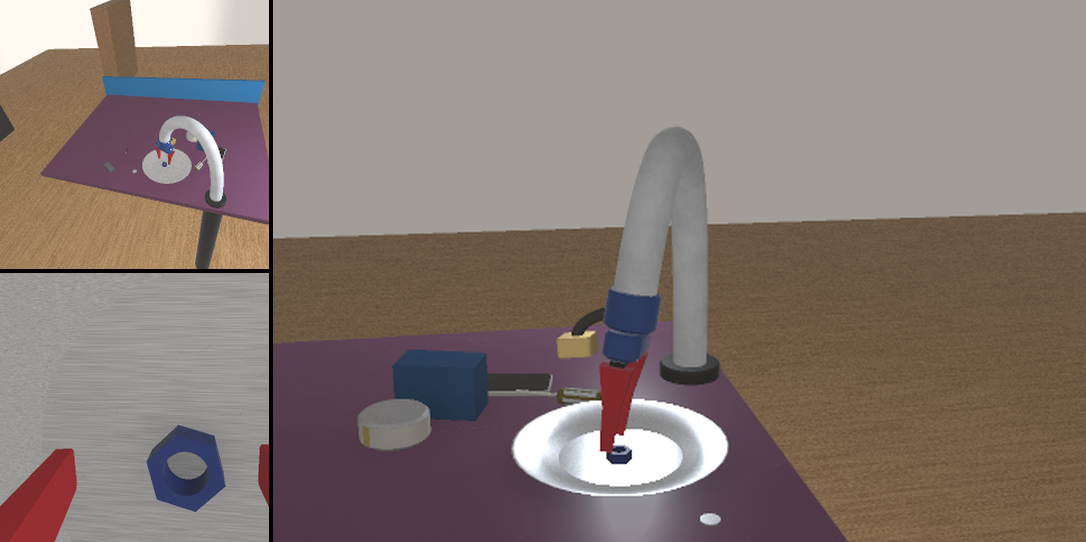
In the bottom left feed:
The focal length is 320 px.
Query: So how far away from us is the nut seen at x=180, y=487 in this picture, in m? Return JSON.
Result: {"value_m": 0.125}
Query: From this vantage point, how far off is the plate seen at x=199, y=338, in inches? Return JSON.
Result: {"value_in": 4.6}
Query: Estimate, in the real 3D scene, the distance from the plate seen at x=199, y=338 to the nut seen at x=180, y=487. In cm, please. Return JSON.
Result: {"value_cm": 5.7}
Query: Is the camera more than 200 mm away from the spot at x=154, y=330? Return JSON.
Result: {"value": false}
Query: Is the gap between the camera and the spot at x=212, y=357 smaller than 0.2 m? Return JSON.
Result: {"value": true}
